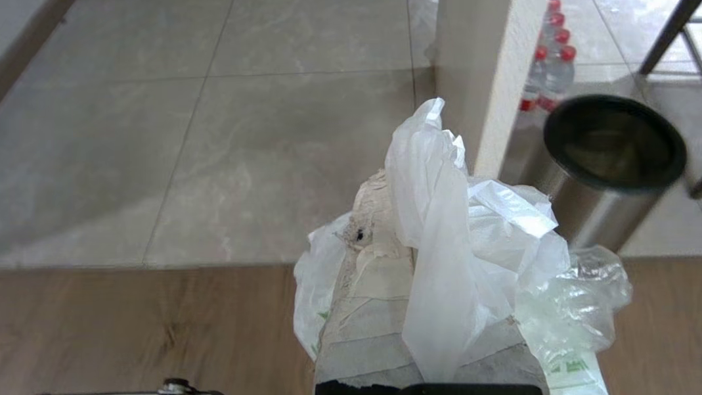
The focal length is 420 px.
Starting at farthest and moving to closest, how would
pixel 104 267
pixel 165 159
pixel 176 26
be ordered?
pixel 176 26 > pixel 165 159 > pixel 104 267

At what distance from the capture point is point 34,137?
1.181 metres

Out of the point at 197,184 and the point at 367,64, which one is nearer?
the point at 197,184

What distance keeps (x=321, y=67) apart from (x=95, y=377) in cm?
94.5

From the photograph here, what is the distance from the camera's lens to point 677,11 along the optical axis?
0.983 m

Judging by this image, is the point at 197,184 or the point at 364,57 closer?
the point at 197,184

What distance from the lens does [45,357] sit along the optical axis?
32.34 inches

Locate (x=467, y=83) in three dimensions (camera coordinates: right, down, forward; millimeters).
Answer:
(188, -184, 676)

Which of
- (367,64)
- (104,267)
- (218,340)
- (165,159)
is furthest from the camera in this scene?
(367,64)

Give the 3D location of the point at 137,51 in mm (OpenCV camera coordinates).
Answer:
(-682, -465, 1379)

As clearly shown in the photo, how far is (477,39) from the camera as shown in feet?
1.953

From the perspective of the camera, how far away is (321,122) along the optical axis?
1.131 meters

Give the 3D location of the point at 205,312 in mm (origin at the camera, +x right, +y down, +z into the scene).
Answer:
(-291, 230, 848)

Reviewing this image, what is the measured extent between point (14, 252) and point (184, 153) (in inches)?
16.85

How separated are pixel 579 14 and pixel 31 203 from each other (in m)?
1.648

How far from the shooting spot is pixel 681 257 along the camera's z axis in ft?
2.715

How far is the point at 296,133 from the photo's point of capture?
1.115 meters

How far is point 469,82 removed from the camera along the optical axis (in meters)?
0.676

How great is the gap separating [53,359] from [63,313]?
0.093m

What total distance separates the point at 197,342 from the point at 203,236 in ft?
0.784

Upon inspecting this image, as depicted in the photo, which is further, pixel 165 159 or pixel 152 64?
pixel 152 64

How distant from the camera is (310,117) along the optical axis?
1144 millimetres

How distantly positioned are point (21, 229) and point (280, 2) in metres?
1.034
